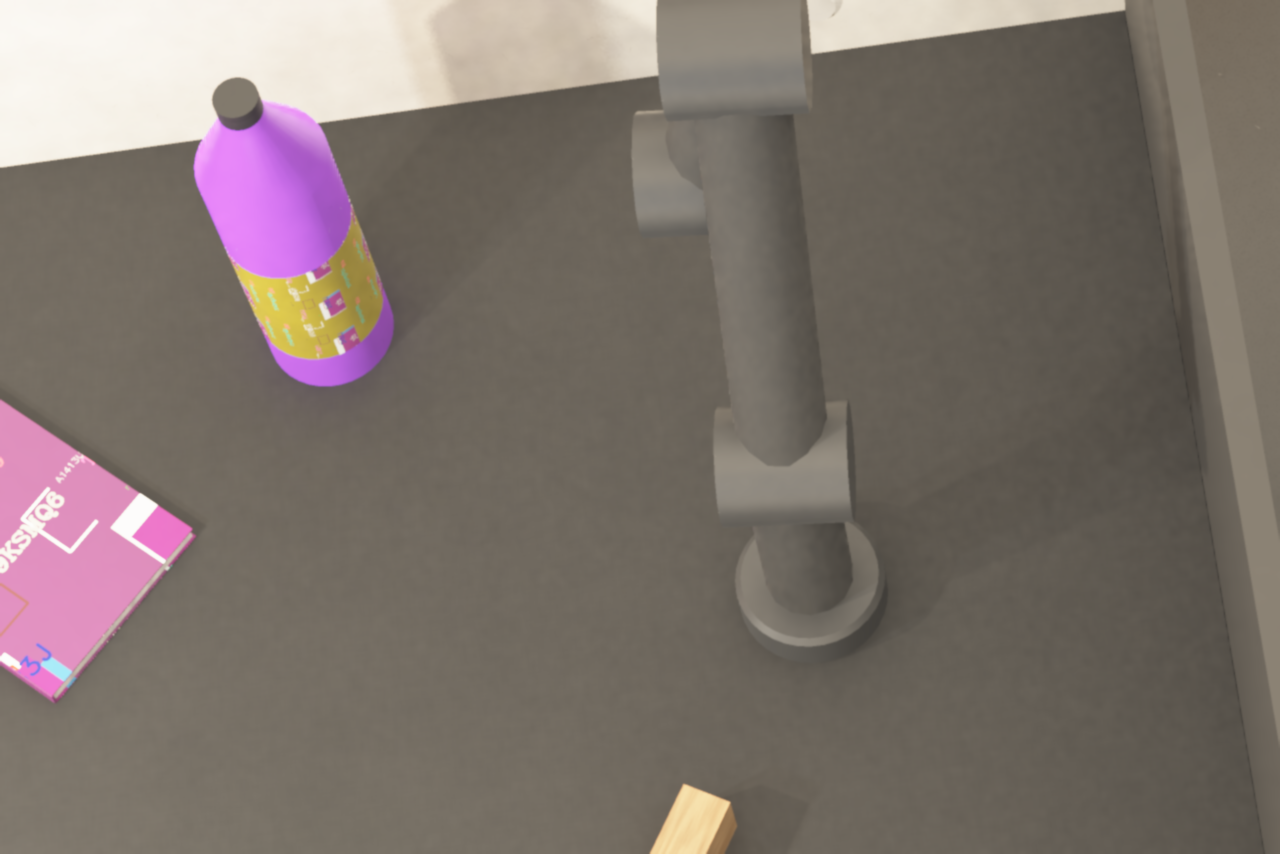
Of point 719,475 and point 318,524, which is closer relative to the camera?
point 719,475

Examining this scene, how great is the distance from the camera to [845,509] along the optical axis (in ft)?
8.039

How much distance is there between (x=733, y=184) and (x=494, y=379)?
496 mm

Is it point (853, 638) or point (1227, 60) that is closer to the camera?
point (853, 638)

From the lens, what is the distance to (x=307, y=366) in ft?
9.018

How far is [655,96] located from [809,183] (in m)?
0.134

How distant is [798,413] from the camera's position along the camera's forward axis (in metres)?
2.416

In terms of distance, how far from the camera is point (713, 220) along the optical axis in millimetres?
2331

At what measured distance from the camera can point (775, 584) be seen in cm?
258.6

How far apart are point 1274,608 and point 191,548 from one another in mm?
786

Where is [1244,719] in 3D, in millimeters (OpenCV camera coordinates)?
(386, 187, 2558)

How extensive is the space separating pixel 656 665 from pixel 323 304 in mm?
328

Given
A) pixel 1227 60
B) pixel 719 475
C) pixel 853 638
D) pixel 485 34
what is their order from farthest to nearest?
pixel 1227 60 → pixel 485 34 → pixel 853 638 → pixel 719 475

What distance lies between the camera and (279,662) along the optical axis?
2.682m

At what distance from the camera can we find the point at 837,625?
260.4cm

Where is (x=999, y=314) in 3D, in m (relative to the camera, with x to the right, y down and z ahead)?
(0.245, -0.077, 2.731)

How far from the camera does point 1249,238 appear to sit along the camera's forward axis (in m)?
3.470
